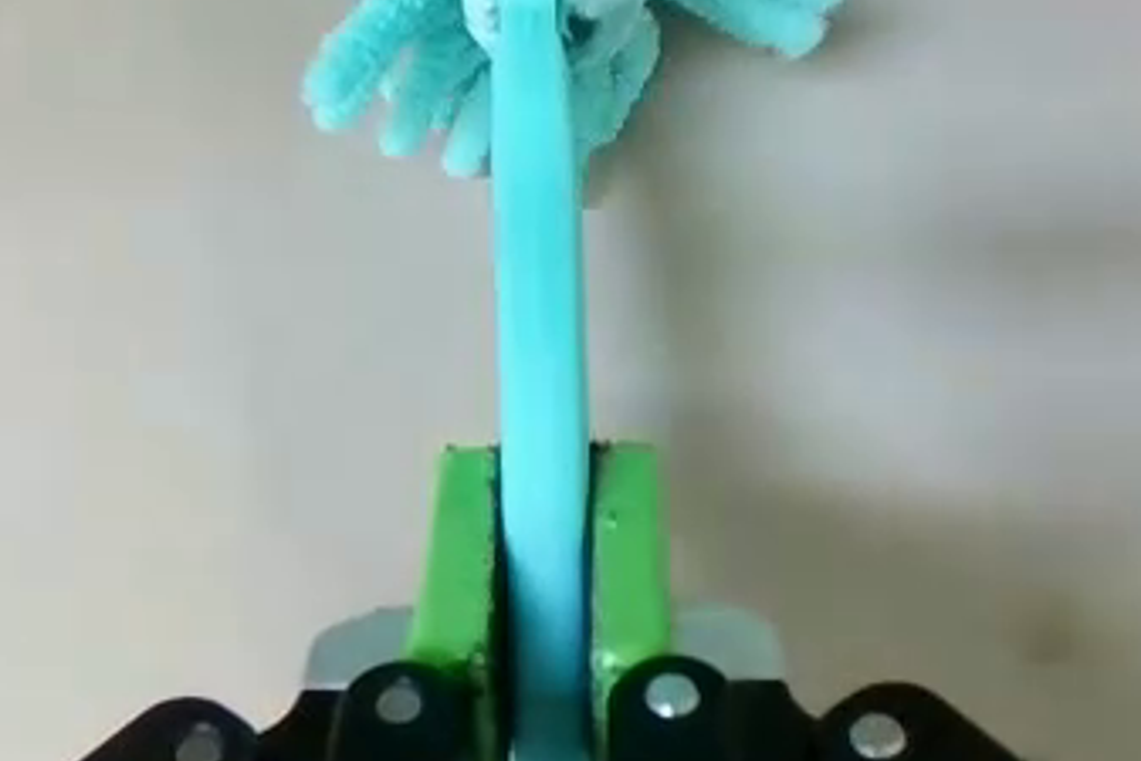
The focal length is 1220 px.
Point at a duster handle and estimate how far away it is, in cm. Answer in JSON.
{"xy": [543, 316], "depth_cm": 13.3}
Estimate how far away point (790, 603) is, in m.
0.18
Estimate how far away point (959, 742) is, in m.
0.09
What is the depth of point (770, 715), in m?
0.10
